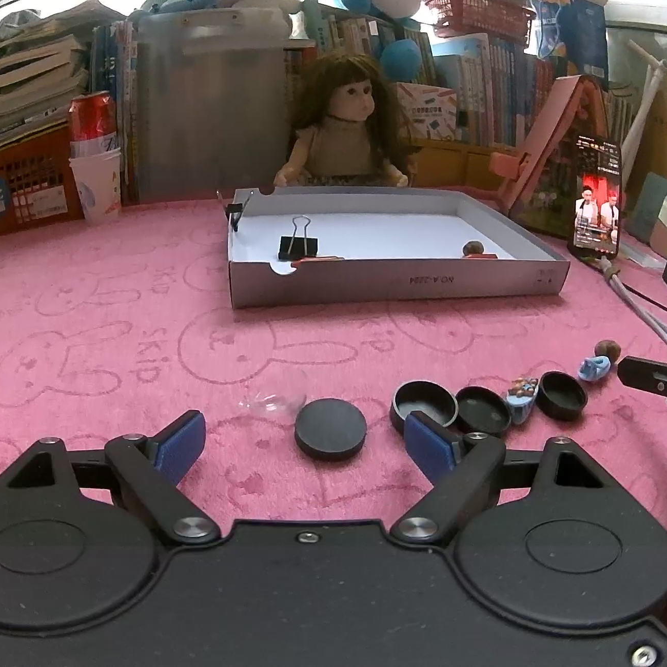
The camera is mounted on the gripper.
The black round disc at 330,429 measures 3.2 centimetres across.
The camera is separated from the black binder clip at 293,249 by 33.5 centimetres.
